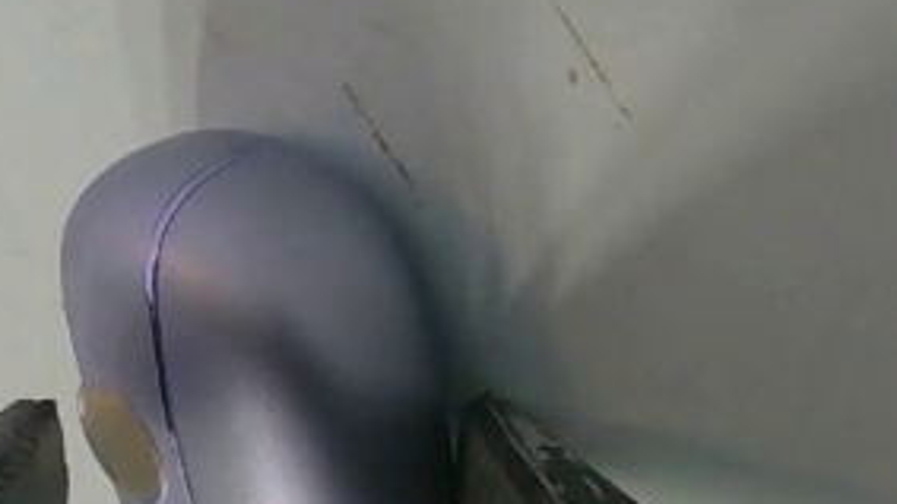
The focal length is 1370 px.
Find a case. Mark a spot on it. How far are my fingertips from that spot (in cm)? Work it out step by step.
Where the fingertips would meet: at (263, 422), depth ≈ 14.9 cm
Case: at (261, 404), depth ≈ 13.6 cm
Forward = object depth - fingertip depth = 13.6 - 14.9 = -1.3 cm
Right of the fingertips ≈ 0.0 cm
Down from the fingertips ≈ -0.3 cm
Straight-line distance = sqrt(forward^2 + right^2 + down^2) = sqrt((-1.3)^2 + 0.0^2 + (-0.3)^2) = 1.3 cm
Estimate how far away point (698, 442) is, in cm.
12.9
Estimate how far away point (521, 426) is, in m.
0.130
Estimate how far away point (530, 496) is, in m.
0.112
